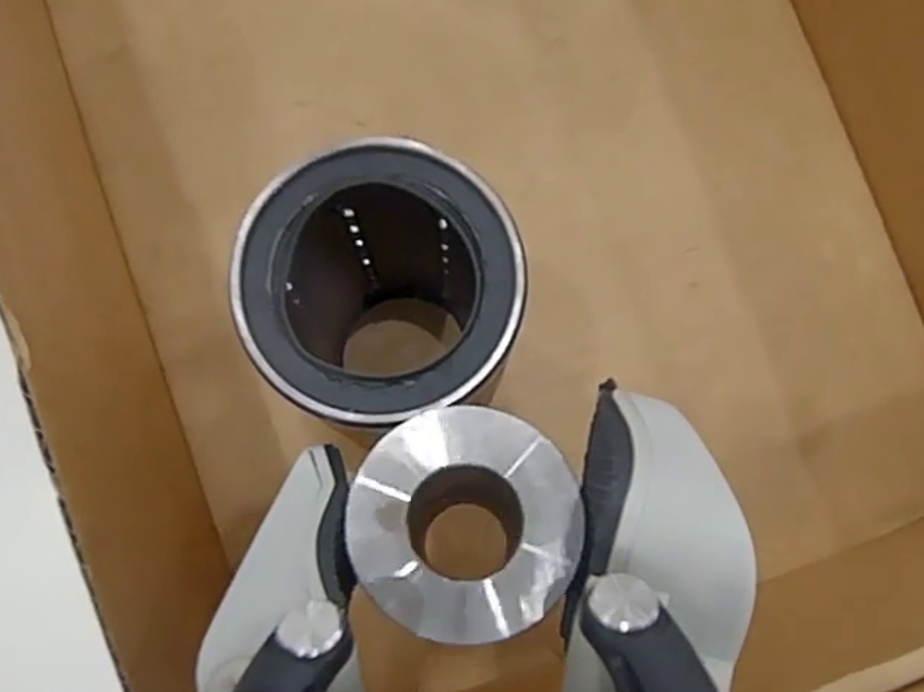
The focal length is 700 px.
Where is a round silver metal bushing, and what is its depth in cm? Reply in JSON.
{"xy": [493, 464], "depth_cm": 11.2}
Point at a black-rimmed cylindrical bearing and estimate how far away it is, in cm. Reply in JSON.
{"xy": [382, 229], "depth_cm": 13.6}
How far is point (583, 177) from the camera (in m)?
0.188
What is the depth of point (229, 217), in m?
0.186
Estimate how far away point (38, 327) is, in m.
0.130
